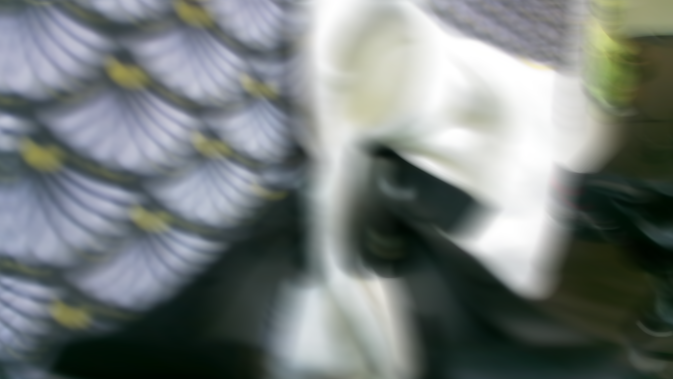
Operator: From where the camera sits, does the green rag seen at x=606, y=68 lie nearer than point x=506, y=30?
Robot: no
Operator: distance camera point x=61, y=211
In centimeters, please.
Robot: Point x=61, y=211 sits 6.9 cm from the camera.
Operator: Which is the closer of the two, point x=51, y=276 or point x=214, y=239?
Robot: The nearer to the camera, of point x=51, y=276 and point x=214, y=239, is point x=51, y=276.
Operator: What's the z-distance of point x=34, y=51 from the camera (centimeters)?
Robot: The distance from the camera to point x=34, y=51 comes out to 6.3 cm.
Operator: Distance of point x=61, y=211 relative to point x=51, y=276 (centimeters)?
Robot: A string stretched from point x=51, y=276 to point x=61, y=211 would measure 1.6 cm.
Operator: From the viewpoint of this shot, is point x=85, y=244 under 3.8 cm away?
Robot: no
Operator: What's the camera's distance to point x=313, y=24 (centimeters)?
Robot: Point x=313, y=24 lies at roughly 10.5 cm from the camera.
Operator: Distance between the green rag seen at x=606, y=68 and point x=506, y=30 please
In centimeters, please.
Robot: The distance of the green rag seen at x=606, y=68 from point x=506, y=30 is about 83.5 cm.
